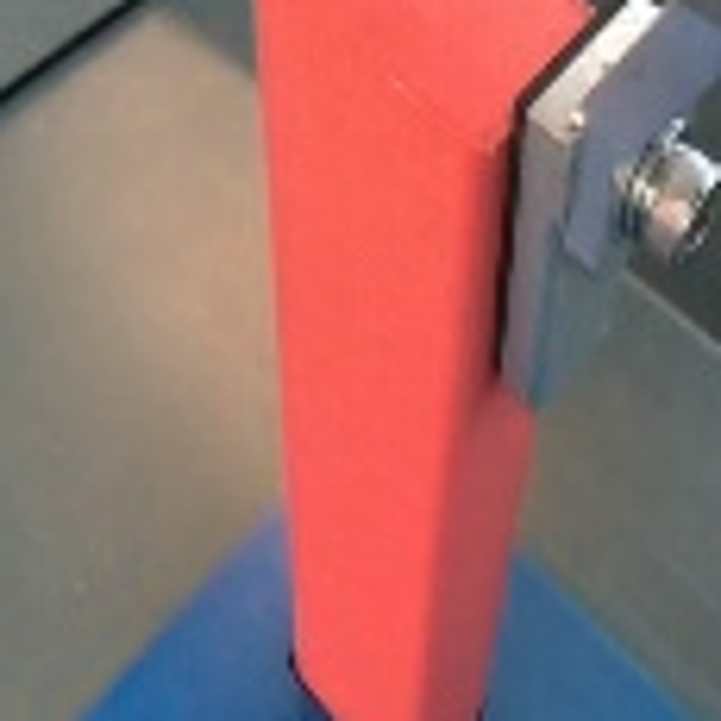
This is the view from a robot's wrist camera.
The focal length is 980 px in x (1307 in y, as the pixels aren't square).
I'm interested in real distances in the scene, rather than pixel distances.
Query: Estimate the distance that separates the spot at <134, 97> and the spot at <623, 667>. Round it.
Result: approx 11 in
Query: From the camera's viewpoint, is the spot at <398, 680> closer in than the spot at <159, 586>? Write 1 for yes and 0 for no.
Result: 1
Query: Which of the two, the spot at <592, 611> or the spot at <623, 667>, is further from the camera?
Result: The spot at <592, 611> is further.
